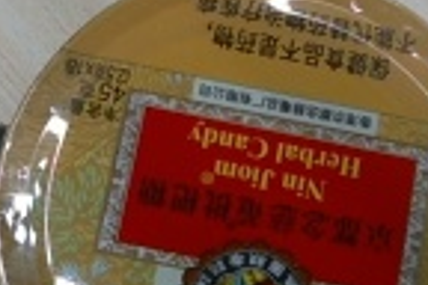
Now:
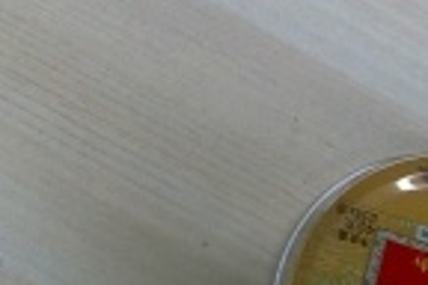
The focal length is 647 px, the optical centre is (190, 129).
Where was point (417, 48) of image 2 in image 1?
out of view
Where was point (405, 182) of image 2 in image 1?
moved
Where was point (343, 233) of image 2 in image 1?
moved
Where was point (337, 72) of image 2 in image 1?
out of view
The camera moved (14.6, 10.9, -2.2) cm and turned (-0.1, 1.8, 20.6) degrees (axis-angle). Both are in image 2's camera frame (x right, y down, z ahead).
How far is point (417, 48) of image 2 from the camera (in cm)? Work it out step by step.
In image 1: out of view, so can't triangulate
Estimated depth ≈ 16.1 cm
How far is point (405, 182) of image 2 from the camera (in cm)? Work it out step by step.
In image 1: it moved, so can't triangulate
Estimated depth ≈ 12.6 cm
